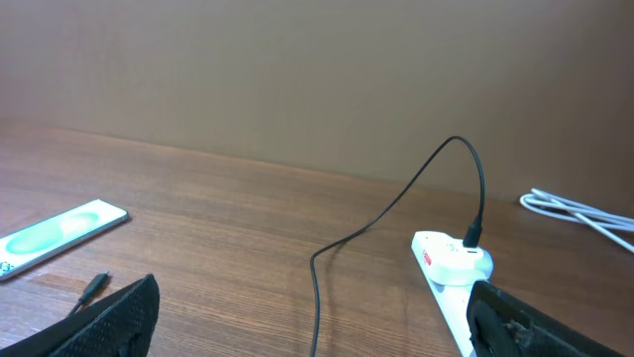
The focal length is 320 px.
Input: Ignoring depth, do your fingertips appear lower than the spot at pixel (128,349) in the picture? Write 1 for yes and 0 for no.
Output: 0.
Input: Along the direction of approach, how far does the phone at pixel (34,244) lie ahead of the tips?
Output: The approach depth from the fingertips to the phone at pixel (34,244) is about 21.7 centimetres.
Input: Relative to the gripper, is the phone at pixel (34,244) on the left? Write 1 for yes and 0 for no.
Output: 1
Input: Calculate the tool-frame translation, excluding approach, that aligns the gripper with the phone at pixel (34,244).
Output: The in-plane displacement from the gripper axis to the phone at pixel (34,244) amounts to 31.3 centimetres left and 14.3 centimetres down.
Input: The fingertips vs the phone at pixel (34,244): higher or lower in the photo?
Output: The fingertips are lower in the photo.
